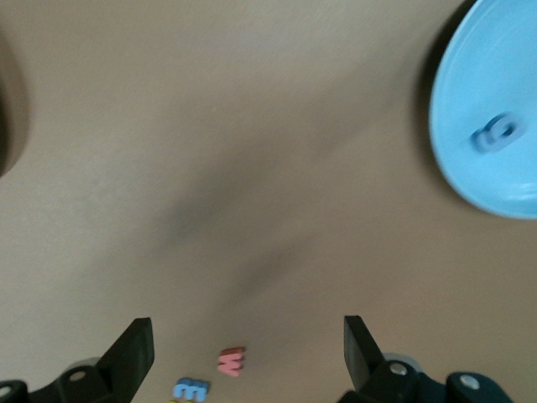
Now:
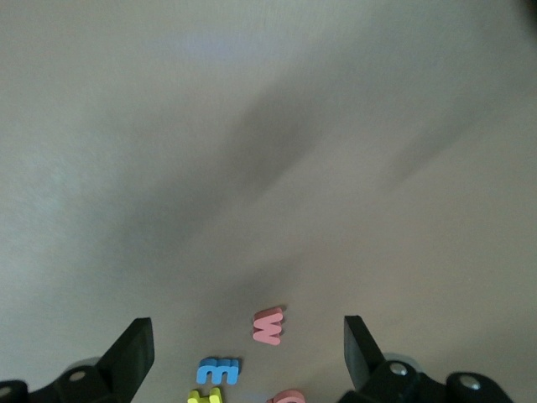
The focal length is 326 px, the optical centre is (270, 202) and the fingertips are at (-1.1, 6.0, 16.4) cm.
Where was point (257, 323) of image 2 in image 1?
[221, 358]
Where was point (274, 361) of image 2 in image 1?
[234, 389]
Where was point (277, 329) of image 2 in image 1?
[237, 365]
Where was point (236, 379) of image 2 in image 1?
[204, 397]
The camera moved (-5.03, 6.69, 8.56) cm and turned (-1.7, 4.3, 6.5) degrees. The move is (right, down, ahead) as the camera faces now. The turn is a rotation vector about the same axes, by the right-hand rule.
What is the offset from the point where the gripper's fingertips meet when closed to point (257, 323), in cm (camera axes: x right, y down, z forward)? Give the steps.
In image 1: (221, 358)
Lens distortion: small
Corrected for the turn = (221, 358) rotated by (1.7, -4.3, -6.5) degrees = (214, 354)
Shift in x = 214 - 257 = -43 px
Pixels from centre = 214 - 270 = -56 px
Depth = (focal length × move right - pixels from centre × move ahead) / shift = (326 × (-5.03) - (-56) × 8.56) / (-43) = (-1639.78 - (-479.36)) / (-43) = -1160.42 / (-43) = 27.0 cm
Right of the camera = (x - centre x) × depth / focal length = (257 - 270) × 27.0 / 326 = -1.1 cm
Down from the camera = (y - centre y) × depth / focal length = (323 - 202) × 27.0 / 326 = 10.0 cm
From the fingertips = (right, down, depth) - fingertips = (-1.1, 10.0, 27.0) - (-1.1, 6.0, 16.4) = (0.0, 4.0, 10.6) cm
If I closed now, would that point be between the fingertips? no
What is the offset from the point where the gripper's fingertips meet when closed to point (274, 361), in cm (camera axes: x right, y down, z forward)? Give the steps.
In image 1: (234, 389)
Lens distortion: small
Corrected for the turn = (234, 389) rotated by (1.7, -4.3, -6.5) degrees = (231, 382)
Shift in x = 231 - 274 = -43 px
Pixels from centre = 231 - 270 = -39 px
Depth = (focal length × move right - pixels from centre × move ahead) / shift = (326 × (-5.03) - (-39) × 8.56) / (-43) = (-1639.78 - (-333.84)) / (-43) = -1305.94 / (-43) = 30.4 cm
Right of the camera = (x - centre x) × depth / focal length = (274 - 270) × 30.4 / 326 = 0.4 cm
Down from the camera = (y - centre y) × depth / focal length = (361 - 202) × 30.4 / 326 = 14.8 cm
From the fingertips = (right, down, depth) - fingertips = (0.4, 14.8, 30.4) - (-1.1, 6.0, 16.4) = (1.5, 8.8, 14.0) cm
If I closed now, would that point be between the fingertips? no
